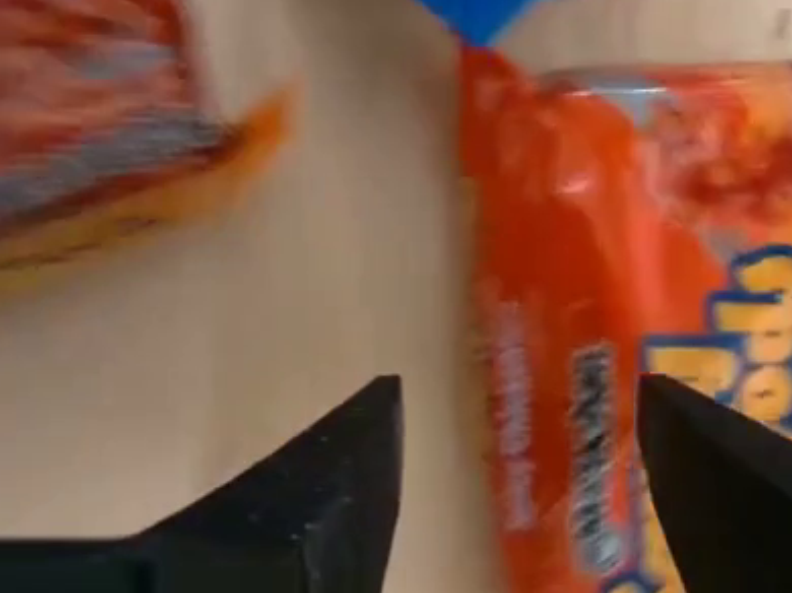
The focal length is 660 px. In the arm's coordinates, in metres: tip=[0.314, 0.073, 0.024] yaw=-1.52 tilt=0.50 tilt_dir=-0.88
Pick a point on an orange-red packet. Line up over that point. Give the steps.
Orange-red packet: pixel (695, 303)
Spot straight below the gripper: (445, 359)
Error right in the picture ≈ 0.036 m
Error up in the picture ≈ 0.014 m
Picture right, in the arm's axes = (cos(yaw), sin(yaw)) = (cos(-1.52), sin(-1.52)) = (0.051, -0.999)
Picture up, in the arm's axes = (-sin(yaw), cos(yaw)) = (0.999, 0.051)
Move = error right × picture right + error up × picture up = 0.036 × (0.051, -0.999) + 0.014 × (0.999, 0.051) = (0.016, -0.035) m
Target = tip + move = (0.314, 0.073) + (0.016, -0.035) = (0.330, 0.038) m
Distance to move = √(0.016² + (-0.035)²) = 0.038 m
Already lined up (within 0.02 m)? 0.038 ≥ 0.02, so no
